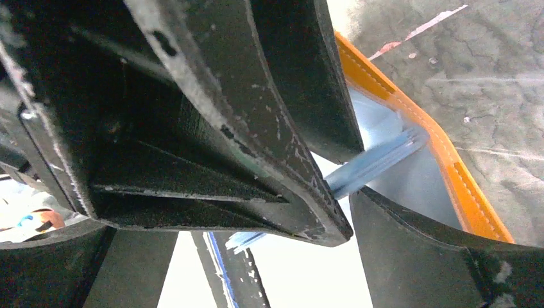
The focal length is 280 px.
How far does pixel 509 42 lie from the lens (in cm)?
10.0

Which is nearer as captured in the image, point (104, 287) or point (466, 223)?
point (104, 287)

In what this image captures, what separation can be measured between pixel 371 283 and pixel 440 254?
0.057 metres

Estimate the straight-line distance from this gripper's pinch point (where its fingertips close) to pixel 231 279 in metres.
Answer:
0.208

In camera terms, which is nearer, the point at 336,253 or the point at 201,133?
the point at 201,133

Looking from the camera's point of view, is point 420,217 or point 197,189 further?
point 420,217

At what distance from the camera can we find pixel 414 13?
0.120 m

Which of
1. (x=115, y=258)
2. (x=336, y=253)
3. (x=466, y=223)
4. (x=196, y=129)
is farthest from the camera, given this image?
(x=336, y=253)

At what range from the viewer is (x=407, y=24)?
0.123m

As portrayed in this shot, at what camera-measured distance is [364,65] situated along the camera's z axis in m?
0.118

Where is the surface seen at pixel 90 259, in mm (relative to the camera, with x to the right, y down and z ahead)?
(-50, 29, 74)

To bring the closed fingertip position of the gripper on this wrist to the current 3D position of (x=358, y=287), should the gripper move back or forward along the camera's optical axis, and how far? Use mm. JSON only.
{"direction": "forward", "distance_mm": 32}

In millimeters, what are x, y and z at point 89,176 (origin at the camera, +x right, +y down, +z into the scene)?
(-39, 5, 57)

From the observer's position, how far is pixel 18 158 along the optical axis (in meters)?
0.067

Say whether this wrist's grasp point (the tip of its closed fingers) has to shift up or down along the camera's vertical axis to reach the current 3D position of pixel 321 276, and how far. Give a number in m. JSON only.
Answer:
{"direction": "down", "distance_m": 0.072}

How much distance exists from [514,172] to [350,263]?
108 mm

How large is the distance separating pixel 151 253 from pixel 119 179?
6.0 centimetres

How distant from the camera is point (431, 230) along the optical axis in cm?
8.0

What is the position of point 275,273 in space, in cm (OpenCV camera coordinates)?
(-0.1, 10.8, 24.8)

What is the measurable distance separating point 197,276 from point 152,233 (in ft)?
1.022

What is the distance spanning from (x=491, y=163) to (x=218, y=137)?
114 millimetres

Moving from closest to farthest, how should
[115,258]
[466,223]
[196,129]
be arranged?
[196,129] → [115,258] → [466,223]

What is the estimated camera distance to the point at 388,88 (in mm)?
121

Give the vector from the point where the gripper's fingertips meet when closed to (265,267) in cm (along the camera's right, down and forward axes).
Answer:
(-0.5, 8.8, 10.8)

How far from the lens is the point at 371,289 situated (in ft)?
0.375

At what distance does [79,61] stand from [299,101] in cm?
7.1

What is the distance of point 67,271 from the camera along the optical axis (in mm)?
66
